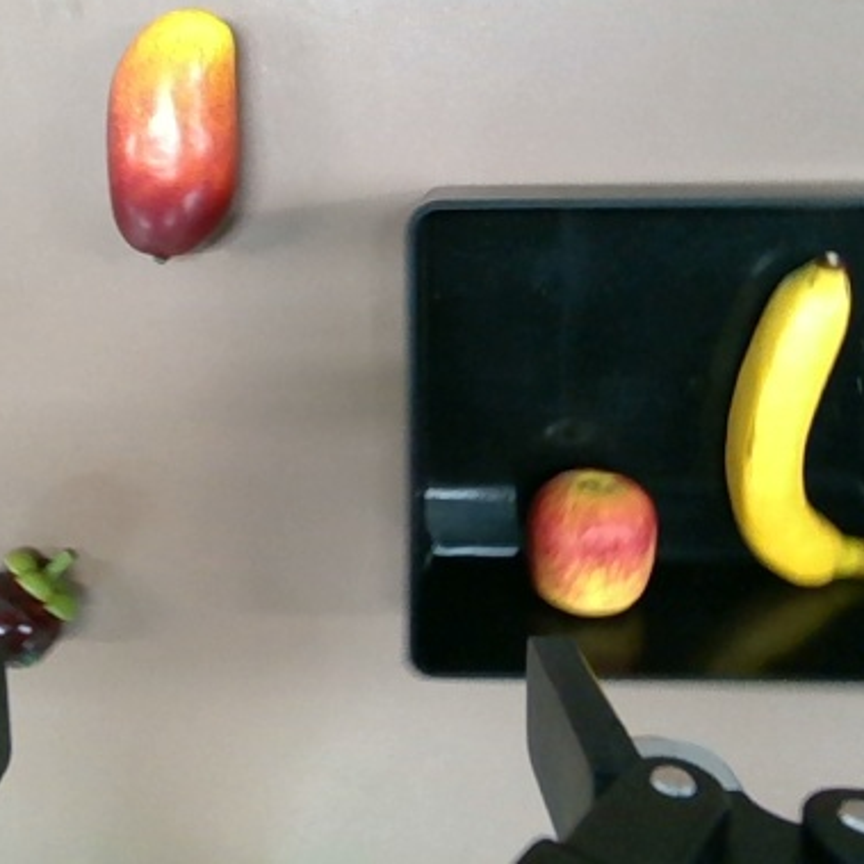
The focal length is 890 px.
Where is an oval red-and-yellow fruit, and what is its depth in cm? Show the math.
Position in the image: (172, 135)
Opposite edges: (175, 10), (175, 256)
Span in pixels = 256 - 10 = 246 px
True span ≈ 11.7 cm
Distance from the camera = focal length · true span / span in pixels = 890 · 11.7 / 246 = 42.3 cm
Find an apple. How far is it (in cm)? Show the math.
Position in the image: (593, 541)
Opposite edges: (591, 468), (591, 616)
Span in pixels = 616 - 468 = 148 px
True span ≈ 7.8 cm
Distance from the camera = focal length · true span / span in pixels = 890 · 7.8 / 148 = 46.9 cm
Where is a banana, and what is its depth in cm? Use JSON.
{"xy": [792, 425], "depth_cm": 45.3}
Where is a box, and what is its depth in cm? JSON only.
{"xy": [685, 204], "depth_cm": 42.4}
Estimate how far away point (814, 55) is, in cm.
43.1
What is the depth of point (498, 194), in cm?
41.9
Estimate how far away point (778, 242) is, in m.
0.46
